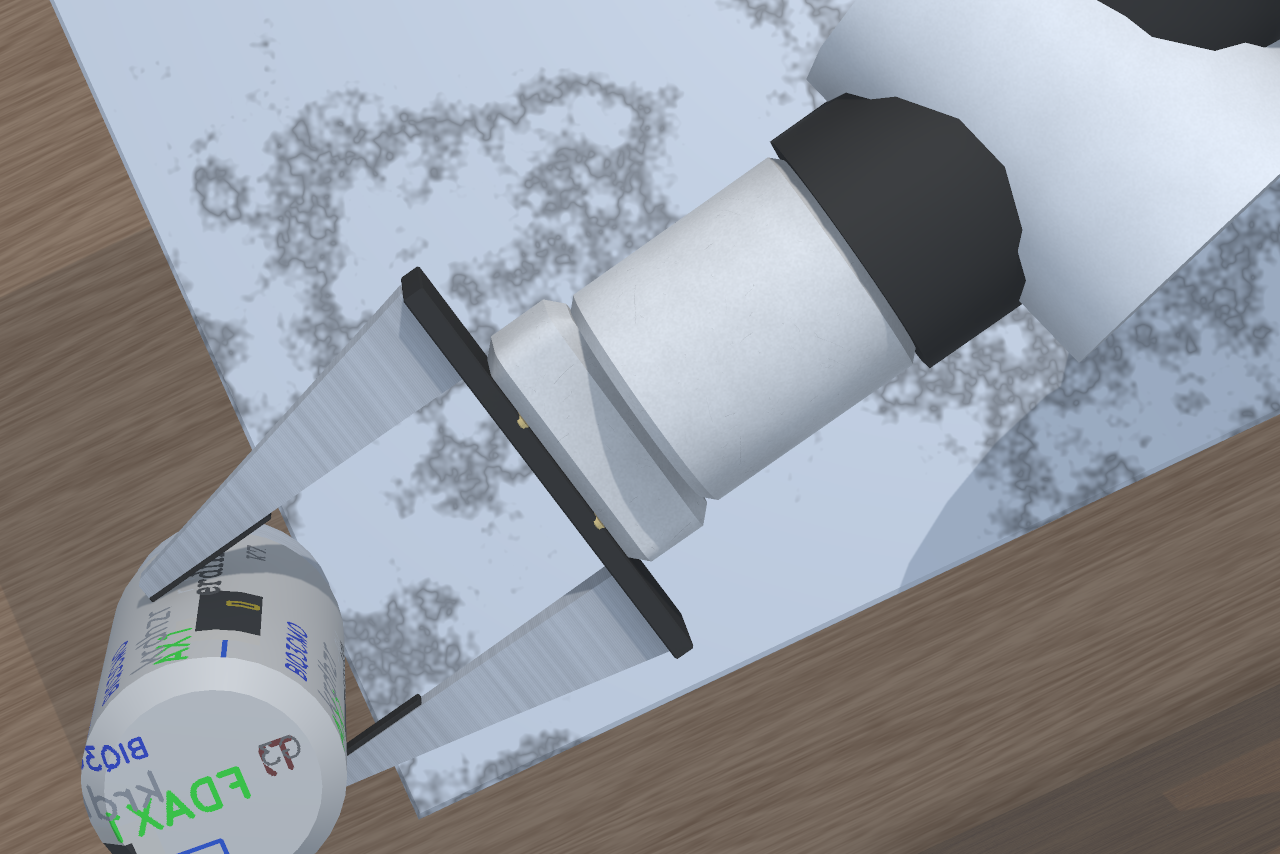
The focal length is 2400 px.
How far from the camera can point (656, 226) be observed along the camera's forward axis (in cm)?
99.9

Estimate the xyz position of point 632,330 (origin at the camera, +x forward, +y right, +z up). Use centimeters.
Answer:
(59.4, -0.2, 2.4)

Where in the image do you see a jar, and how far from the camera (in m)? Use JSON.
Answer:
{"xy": [222, 709], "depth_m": 0.574}

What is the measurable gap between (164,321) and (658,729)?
1.420 feet

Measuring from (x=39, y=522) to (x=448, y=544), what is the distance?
709mm

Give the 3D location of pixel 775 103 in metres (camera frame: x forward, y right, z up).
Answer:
(1.001, 0.056, 0.135)

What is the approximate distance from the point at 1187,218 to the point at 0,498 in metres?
1.204

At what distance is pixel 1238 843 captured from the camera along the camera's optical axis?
1.012 meters

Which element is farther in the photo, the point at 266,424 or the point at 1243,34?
the point at 266,424

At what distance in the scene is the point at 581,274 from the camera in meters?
0.999

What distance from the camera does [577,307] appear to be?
1.995ft

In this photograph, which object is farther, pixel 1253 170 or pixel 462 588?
pixel 462 588

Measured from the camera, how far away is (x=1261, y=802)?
3.591 ft

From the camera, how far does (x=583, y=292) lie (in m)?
0.613

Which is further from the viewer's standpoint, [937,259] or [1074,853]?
[1074,853]

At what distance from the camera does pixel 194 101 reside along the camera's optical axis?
1017 millimetres

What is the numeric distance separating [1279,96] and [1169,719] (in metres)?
1.042

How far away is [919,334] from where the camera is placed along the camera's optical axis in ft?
1.954
